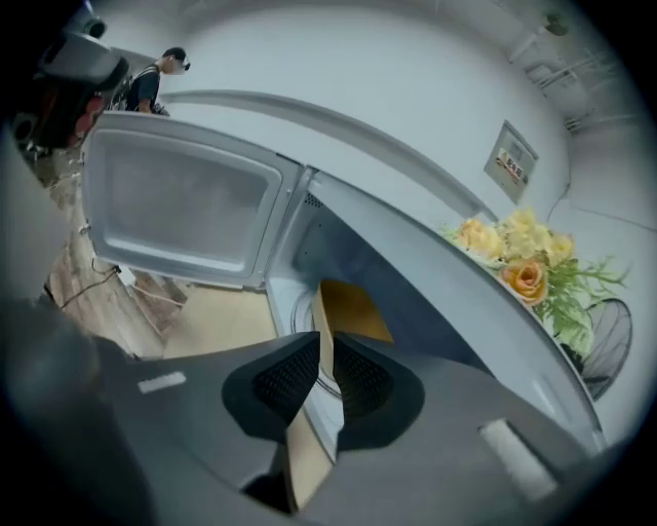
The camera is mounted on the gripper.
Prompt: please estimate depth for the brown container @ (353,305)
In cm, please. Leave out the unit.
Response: 29.7

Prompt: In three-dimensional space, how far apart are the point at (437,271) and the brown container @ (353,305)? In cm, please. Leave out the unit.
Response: 23.7

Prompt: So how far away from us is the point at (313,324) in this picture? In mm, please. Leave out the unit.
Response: 246

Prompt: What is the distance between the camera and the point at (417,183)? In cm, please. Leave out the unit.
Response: 101.8

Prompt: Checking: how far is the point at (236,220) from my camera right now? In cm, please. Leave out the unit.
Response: 21.2

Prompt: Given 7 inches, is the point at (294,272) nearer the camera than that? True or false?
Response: false

